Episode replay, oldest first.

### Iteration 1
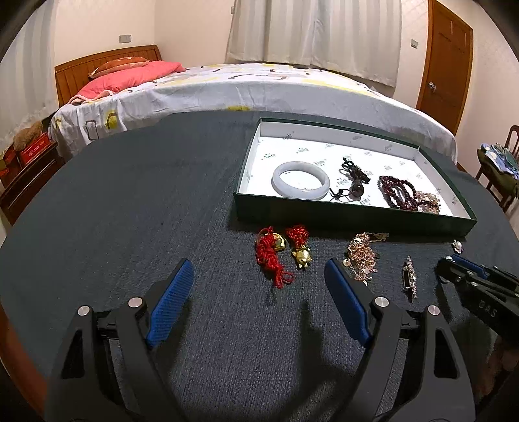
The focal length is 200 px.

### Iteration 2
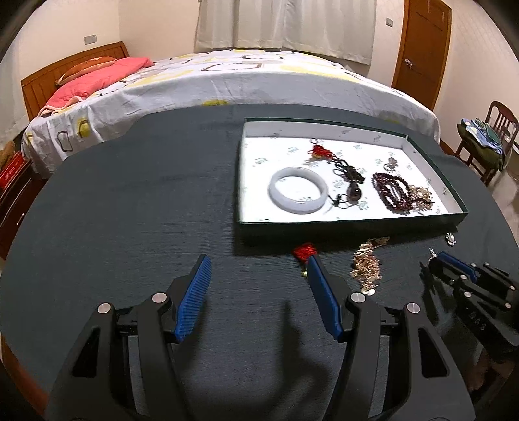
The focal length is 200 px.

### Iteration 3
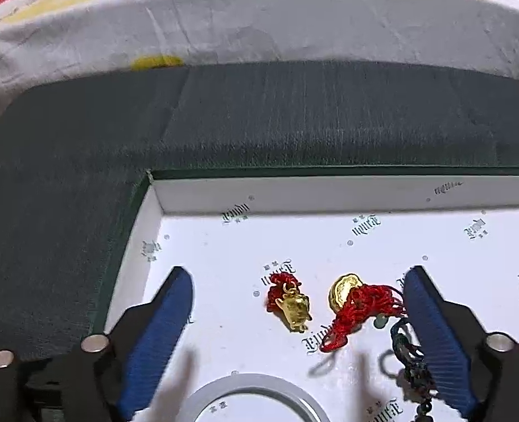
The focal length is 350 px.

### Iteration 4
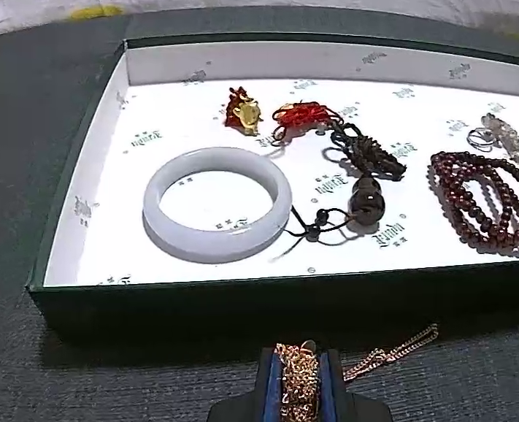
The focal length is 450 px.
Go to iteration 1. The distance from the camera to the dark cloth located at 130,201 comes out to 20.9 cm.
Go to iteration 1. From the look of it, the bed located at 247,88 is 52.6 cm from the camera.
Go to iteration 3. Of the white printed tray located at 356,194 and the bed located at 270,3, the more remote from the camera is the bed.
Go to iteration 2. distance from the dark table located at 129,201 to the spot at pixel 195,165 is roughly 10.3 cm
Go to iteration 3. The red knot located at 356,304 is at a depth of 15.5 cm.
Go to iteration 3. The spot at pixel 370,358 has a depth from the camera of 14.9 cm.
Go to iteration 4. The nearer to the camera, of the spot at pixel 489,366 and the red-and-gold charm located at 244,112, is the spot at pixel 489,366.
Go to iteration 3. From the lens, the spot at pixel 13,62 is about 43.4 cm away.
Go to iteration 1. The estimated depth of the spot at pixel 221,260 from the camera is 16.0 cm.
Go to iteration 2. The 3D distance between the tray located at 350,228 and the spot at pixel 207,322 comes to 14.6 cm.
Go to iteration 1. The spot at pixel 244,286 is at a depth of 14.3 cm.
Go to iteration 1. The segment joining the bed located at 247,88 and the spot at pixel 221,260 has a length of 55.0 cm.
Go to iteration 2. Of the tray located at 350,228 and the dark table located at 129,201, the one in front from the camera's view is the tray.
